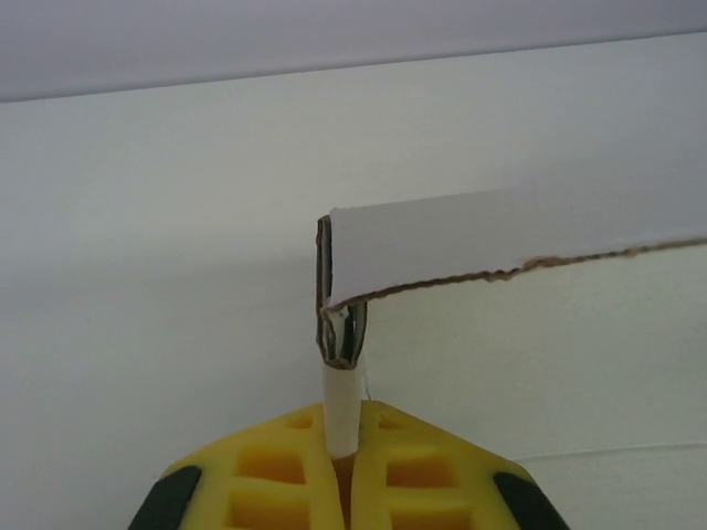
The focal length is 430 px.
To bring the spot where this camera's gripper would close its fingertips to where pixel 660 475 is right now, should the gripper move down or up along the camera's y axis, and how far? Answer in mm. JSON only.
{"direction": "down", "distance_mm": 62}

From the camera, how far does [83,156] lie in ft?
1.111

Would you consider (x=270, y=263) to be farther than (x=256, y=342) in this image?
Yes

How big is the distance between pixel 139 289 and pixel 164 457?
0.103 metres

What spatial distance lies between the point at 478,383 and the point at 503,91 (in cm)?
31.5

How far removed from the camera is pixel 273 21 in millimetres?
424

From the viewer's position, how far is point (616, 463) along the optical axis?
200 mm

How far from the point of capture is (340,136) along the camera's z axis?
14.34 inches

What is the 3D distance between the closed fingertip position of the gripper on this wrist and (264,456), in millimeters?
28

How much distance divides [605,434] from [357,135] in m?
0.275

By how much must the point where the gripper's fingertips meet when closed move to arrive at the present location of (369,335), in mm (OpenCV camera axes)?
(9, 4, 147)

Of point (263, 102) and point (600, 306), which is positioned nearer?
point (600, 306)

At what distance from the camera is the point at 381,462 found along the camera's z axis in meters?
0.068

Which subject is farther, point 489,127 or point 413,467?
point 489,127

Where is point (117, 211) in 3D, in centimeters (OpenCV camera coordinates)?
(-16.1, -3.7, 29.9)

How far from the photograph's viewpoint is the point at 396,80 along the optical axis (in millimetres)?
430

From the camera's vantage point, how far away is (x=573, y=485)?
7.61 inches

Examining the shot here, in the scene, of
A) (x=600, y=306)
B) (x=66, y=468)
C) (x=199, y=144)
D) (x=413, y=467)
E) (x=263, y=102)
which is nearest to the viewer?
(x=413, y=467)

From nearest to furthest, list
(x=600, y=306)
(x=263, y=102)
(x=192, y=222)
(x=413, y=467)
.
(x=413, y=467)
(x=600, y=306)
(x=192, y=222)
(x=263, y=102)

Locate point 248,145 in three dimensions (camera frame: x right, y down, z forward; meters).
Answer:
(-0.083, -0.098, 0.354)

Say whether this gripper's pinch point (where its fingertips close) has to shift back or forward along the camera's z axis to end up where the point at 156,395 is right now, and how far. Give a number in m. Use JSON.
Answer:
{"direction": "forward", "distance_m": 0.121}

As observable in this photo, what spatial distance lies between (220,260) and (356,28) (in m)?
0.314

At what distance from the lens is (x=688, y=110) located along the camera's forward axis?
0.408m

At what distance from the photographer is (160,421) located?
206mm

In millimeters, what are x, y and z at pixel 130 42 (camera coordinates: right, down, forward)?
(-206, -209, 404)

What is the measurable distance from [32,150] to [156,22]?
0.163 metres

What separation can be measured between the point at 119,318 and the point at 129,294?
17 millimetres
